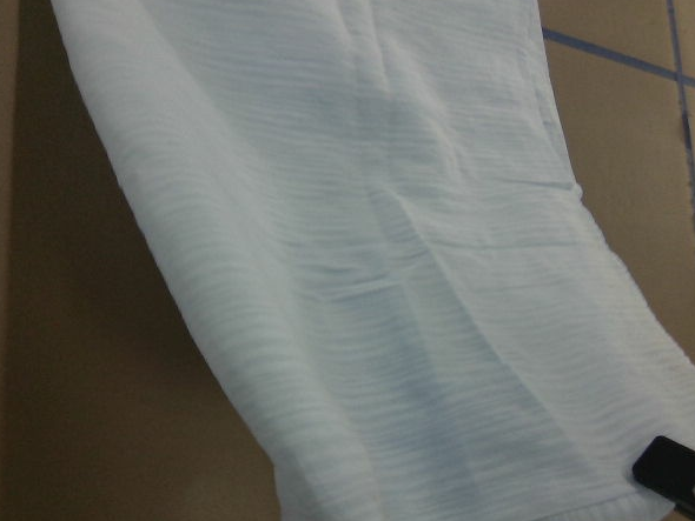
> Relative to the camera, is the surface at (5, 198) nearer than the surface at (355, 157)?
yes
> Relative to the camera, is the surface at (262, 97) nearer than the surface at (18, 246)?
no
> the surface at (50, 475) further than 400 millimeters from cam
no
